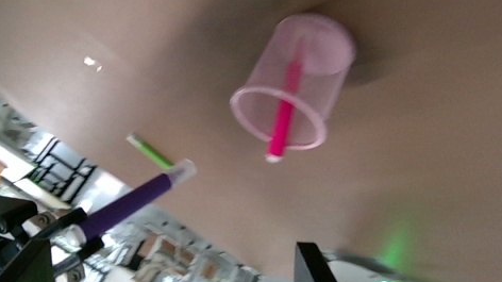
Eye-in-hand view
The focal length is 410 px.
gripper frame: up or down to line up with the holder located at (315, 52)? up
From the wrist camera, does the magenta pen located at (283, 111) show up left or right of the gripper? right
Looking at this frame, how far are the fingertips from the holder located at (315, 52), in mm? 260 mm
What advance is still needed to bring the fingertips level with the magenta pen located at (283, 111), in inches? 8.3 in
